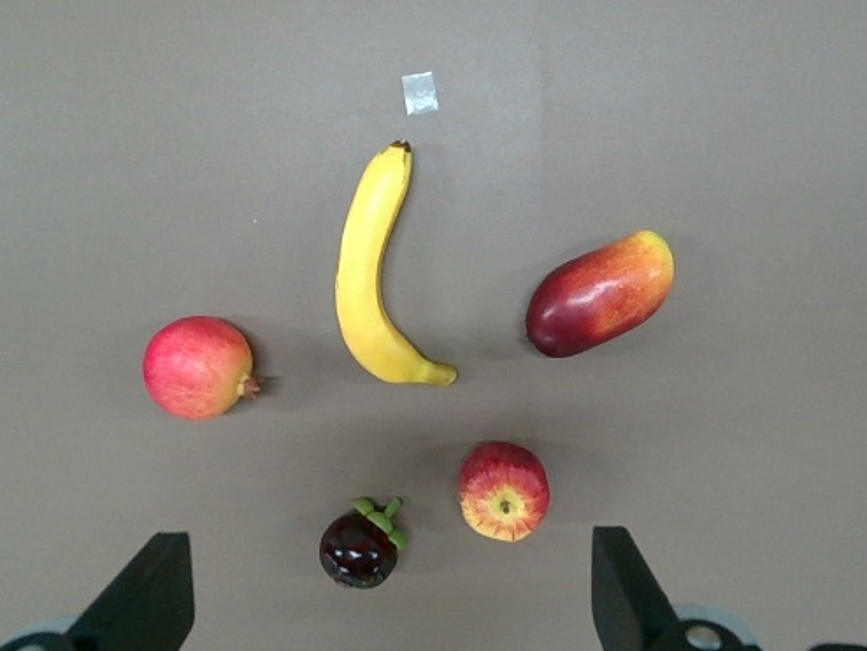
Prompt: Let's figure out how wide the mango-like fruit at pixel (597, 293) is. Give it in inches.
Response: Around 2.4 in

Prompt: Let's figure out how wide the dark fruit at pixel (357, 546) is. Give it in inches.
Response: Around 2.5 in

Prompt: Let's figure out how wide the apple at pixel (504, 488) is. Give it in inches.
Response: Around 2.6 in

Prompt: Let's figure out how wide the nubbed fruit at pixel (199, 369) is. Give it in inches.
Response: Around 3.1 in

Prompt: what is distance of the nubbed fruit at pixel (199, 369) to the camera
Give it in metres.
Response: Around 0.485 m

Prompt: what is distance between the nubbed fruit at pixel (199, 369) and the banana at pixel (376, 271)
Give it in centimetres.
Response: Around 14.5 cm

